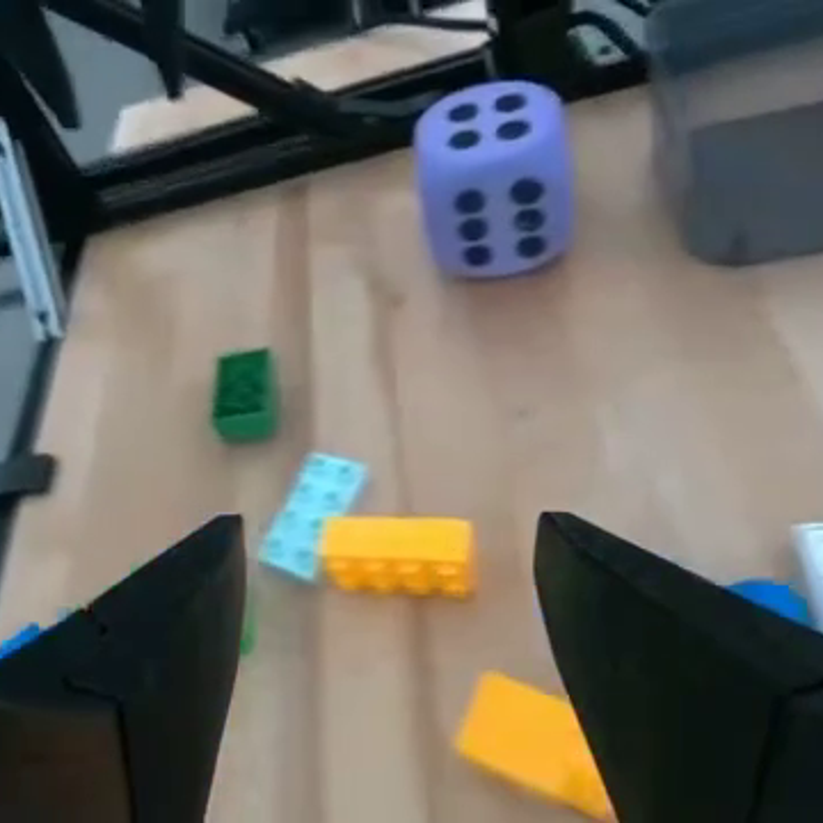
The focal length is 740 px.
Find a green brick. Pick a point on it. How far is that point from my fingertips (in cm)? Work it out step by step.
Where the fingertips would meet: pixel (388, 541), depth ≈ 10.9 cm
Green brick: pixel (245, 398), depth ≈ 40.7 cm
Forward = object depth - fingertip depth = 40.7 - 10.9 = 29.8 cm
Right of the fingertips ≈ -4.9 cm
Down from the fingertips ≈ -2.8 cm
Distance = √(forward² + right² + down²) = √(29.8² + (-4.9)² + (-2.8)²) = 30.3 cm
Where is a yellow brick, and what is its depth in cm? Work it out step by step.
Position in the image: (387, 552)
Edge pixels: (323, 556), (472, 556)
Span in the image = 472 - 323 = 149 px
Real span ≈ 6.4 cm
Depth = focal length × real span / span in the image = 740 × 6.4 / 149 = 31.8 cm
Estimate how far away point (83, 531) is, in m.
0.410
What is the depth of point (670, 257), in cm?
40.1
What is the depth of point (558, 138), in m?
0.372
